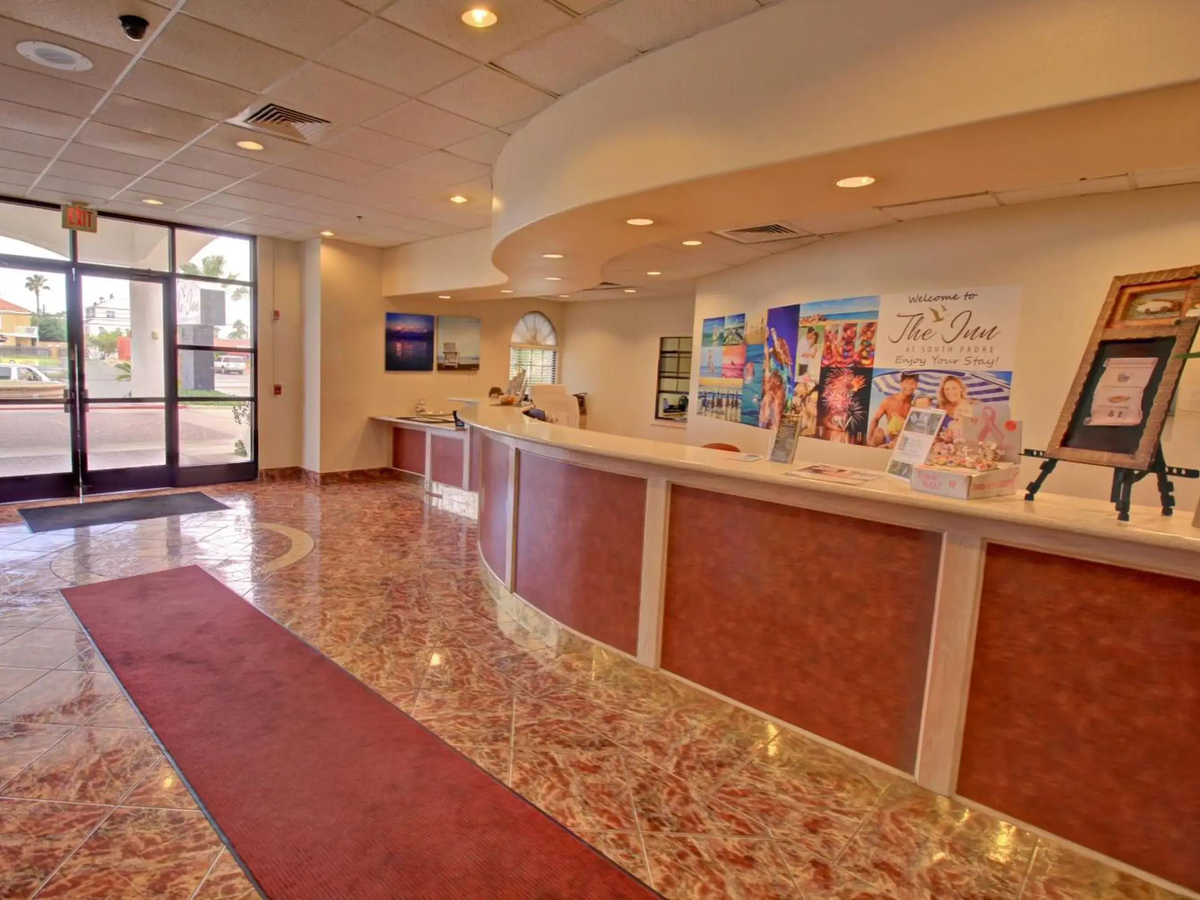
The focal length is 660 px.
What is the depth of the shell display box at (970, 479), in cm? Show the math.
Edge pixels: (909, 482), (1017, 481)
Physical size: about 39.2 cm
Size in the image = sqrt((1017 - 909)^2 + (482 - 481)^2) = 108 px
Depth = focal length * physical size / size in the image = 660 * 39.2 / 108 = 239.6 cm
